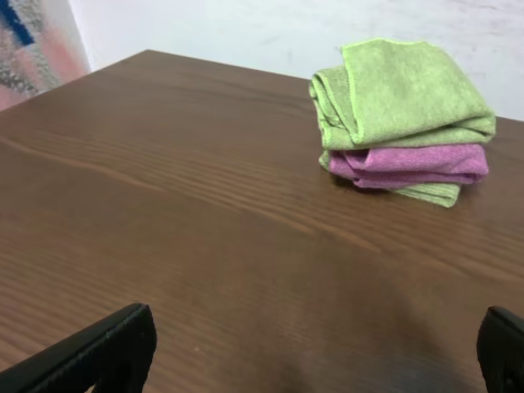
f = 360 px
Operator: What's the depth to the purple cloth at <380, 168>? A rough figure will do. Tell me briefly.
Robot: The purple cloth at <380, 168> is at a depth of 32 centimeters.
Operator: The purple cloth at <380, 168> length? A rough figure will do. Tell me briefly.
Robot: Physically, the purple cloth at <380, 168> is about 15 centimeters in length.
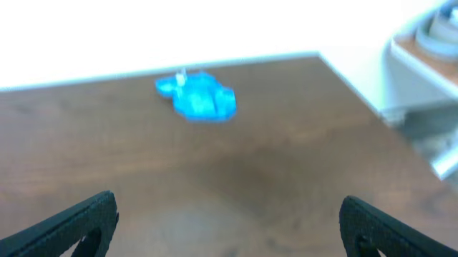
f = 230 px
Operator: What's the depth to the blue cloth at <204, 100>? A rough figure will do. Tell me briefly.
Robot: The blue cloth at <204, 100> is at a depth of 56 centimeters.
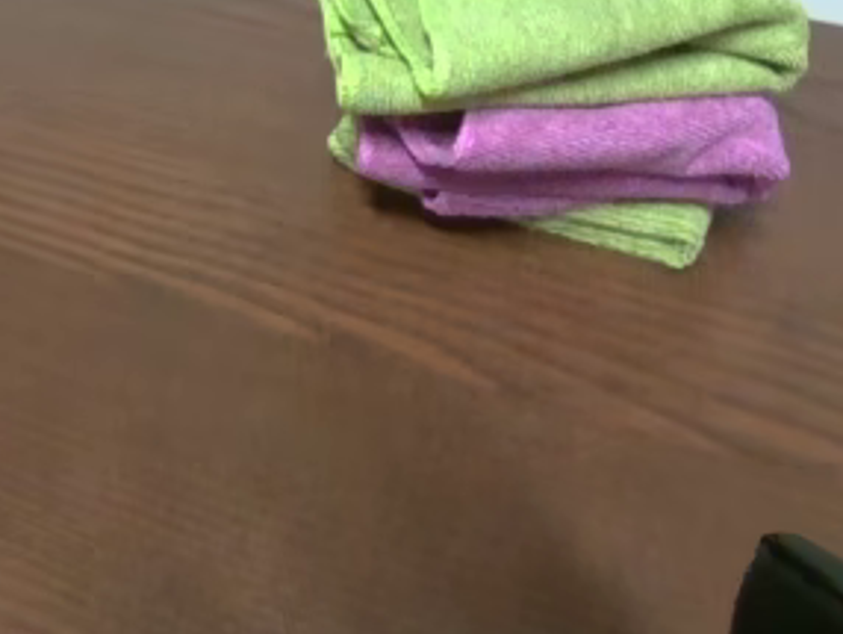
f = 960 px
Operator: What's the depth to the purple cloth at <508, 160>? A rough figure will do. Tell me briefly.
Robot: The purple cloth at <508, 160> is at a depth of 32 centimeters.
